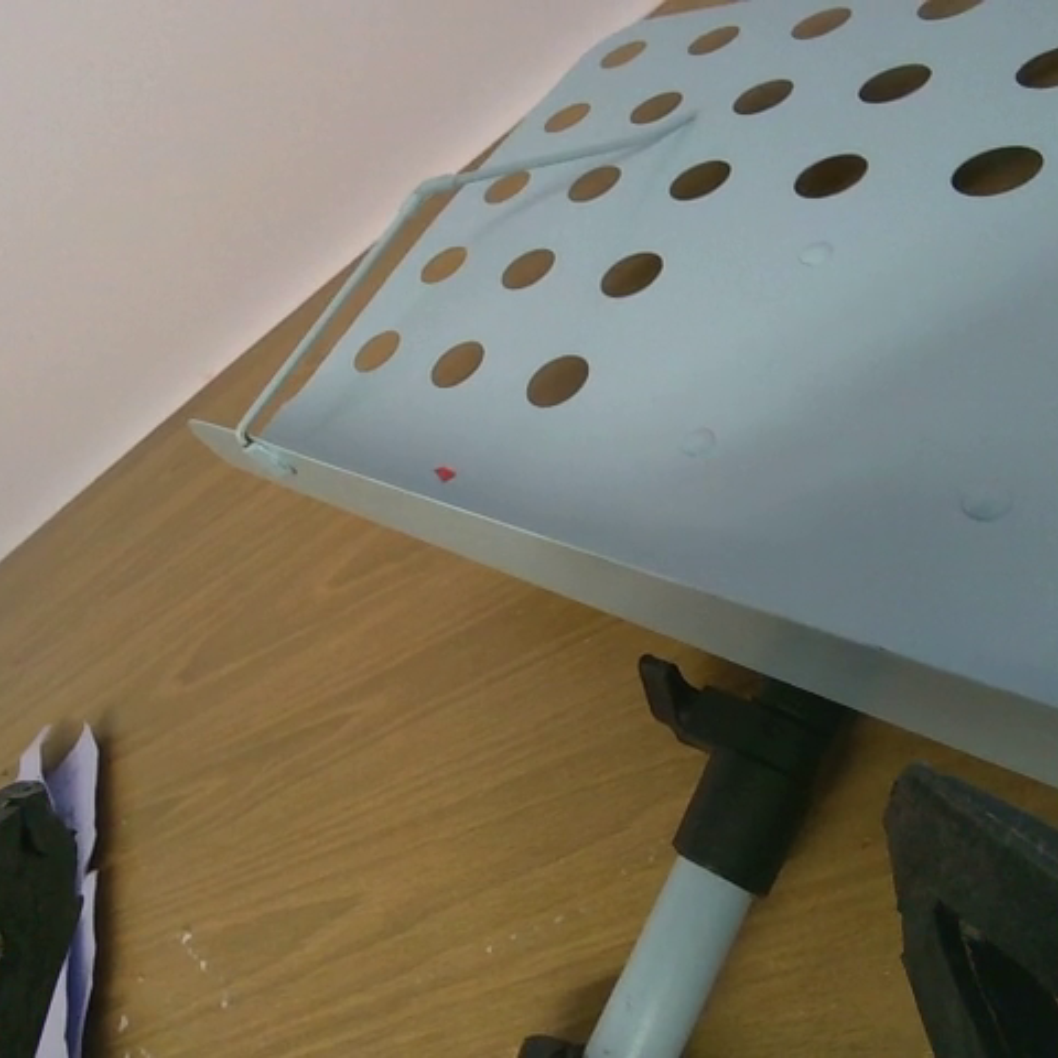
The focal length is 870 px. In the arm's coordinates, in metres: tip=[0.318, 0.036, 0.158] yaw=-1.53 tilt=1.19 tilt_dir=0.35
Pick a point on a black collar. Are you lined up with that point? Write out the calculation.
Black collar: pixel (750, 772)
Going straight down, the gripper lands at: (895, 983)
Error right in the image ≈ -0.014 m
Error up in the image ≈ 0.045 m
Image right, in the arm's axes = (cos(yaw), sin(yaw)) = (cos(-1.53), sin(-1.53)) = (0.041, -0.999)
Image up, in the arm's axes = (-sin(yaw), cos(yaw)) = (0.999, 0.041)
Move = error right * image right + error up * image up = -0.014 * (0.041, -0.999) + 0.045 * (0.999, 0.041) = (0.044, 0.016) m
New position = tip + move = (0.318, 0.036) + (0.044, 0.016) = (0.362, 0.052) m
Length of the move = sqrt(0.044^2 + 0.016^2) = 0.047 m
Lined up (within 0.02 m)? 0.047 >= 0.02, so no
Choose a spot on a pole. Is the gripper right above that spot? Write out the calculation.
Pole: pixel (695, 970)
Going straight down, the gripper lands at: (895, 983)
Error right in the image ≈ -0.038 m
Error up in the image ≈ 0.005 m
Image right, in the arm's axes = (cos(yaw), sin(yaw)) = (cos(-1.53), sin(-1.53)) = (0.041, -0.999)
Image up, in the arm's axes = (-sin(yaw), cos(yaw)) = (0.999, 0.041)
Move = error right * image right + error up * image up = -0.038 * (0.041, -0.999) + 0.005 * (0.999, 0.041) = (0.003, 0.038) m
New position = tip + move = (0.318, 0.036) + (0.003, 0.038) = (0.321, 0.074) m
Length of the move = sqrt(0.003^2 + 0.038^2) = 0.038 m
Lined up (within 0.02 m)? 0.038 >= 0.02, so no
